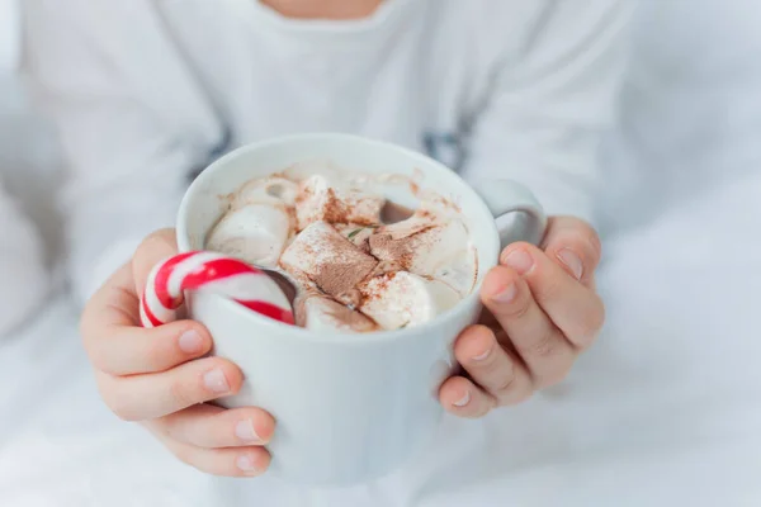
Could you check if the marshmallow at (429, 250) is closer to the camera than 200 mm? nope
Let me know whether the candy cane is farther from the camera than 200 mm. yep
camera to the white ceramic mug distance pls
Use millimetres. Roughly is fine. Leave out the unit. 315
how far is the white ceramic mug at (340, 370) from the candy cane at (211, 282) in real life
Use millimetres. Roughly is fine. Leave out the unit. 41
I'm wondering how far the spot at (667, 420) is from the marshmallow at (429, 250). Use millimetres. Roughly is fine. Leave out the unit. 156
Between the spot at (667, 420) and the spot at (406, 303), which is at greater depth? spot at (667, 420)
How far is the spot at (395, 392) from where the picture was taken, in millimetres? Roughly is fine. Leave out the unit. 329
